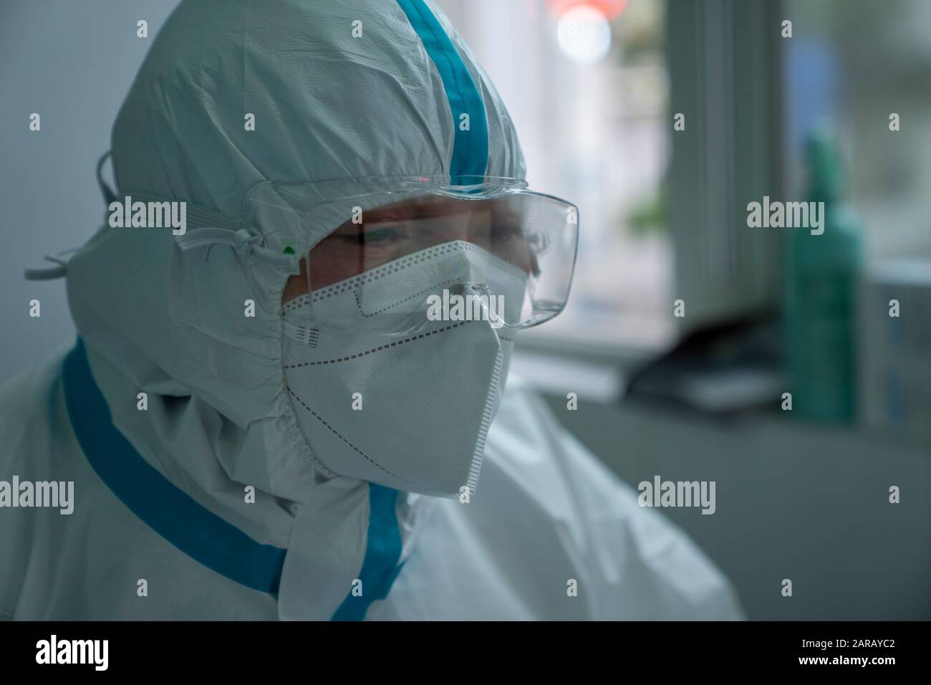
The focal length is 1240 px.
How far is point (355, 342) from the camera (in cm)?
62.6
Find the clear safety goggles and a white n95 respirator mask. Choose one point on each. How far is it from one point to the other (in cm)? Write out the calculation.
Clear safety goggles: at (424, 246), depth ≈ 63.0 cm
White n95 respirator mask: at (405, 367), depth ≈ 62.7 cm
Gap across the image ≈ 6.2 cm
Depth gap = 63.0 − 62.7 = 0.3 cm
Straight-line distance = √(gap across the image² + depth gap²) = √(6.2² + 0.3²) = 6.2 cm
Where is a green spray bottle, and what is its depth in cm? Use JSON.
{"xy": [823, 294], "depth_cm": 92.0}
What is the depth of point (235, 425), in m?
0.654
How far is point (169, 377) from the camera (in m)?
0.651
